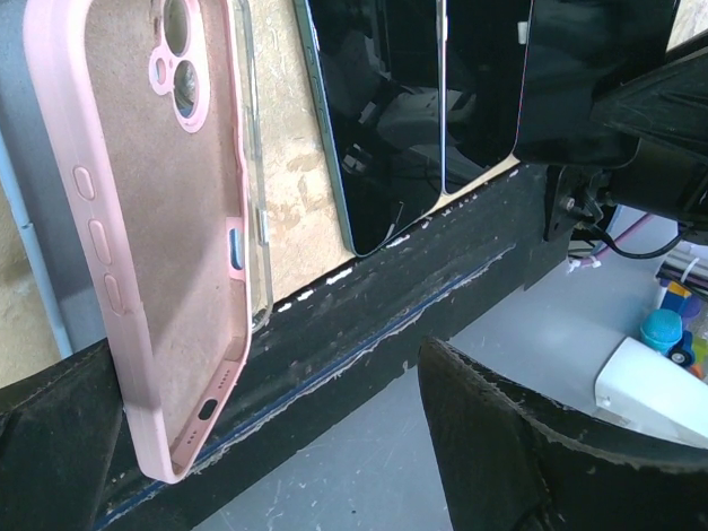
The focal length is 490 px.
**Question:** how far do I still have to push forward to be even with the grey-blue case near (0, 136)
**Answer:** Approx. 3.8 cm

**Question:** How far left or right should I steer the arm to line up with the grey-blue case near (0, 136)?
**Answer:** Left 7.7 cm

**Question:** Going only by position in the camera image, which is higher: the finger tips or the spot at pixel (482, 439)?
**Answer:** The finger tips

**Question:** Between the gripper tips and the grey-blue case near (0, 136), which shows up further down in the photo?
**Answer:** The gripper tips

